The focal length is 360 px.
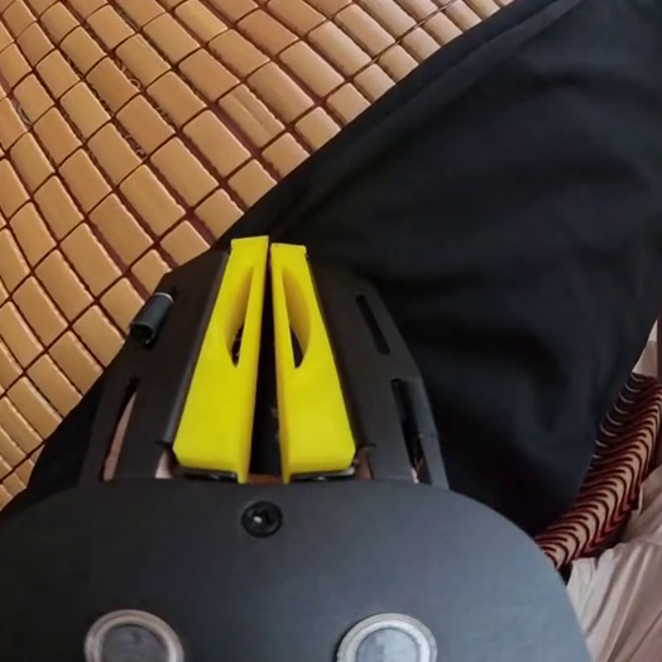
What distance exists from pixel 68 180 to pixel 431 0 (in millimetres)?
260

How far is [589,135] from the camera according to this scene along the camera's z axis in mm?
182

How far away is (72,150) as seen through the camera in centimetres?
14.7

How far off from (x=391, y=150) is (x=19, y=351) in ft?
0.800

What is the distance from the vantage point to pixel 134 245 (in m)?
0.163

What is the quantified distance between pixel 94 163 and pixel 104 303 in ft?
0.260

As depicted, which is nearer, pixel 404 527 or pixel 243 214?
pixel 404 527

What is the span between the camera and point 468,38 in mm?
164

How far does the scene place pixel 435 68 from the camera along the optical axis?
0.540ft

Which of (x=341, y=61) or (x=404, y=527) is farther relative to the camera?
(x=341, y=61)

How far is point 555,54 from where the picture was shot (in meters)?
0.174

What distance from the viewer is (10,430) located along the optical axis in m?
0.168

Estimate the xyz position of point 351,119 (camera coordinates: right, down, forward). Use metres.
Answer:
(0.014, -0.113, 0.171)

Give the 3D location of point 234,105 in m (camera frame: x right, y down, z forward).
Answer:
(-0.050, -0.119, 0.159)

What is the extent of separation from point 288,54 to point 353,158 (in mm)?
76

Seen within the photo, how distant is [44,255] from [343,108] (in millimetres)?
191

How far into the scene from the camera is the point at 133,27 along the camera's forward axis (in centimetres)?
13.7

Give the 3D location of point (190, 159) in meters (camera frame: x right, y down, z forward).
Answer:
(-0.073, -0.087, 0.160)

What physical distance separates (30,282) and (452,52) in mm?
288

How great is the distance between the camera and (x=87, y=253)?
0.523ft

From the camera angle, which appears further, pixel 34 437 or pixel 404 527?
pixel 34 437
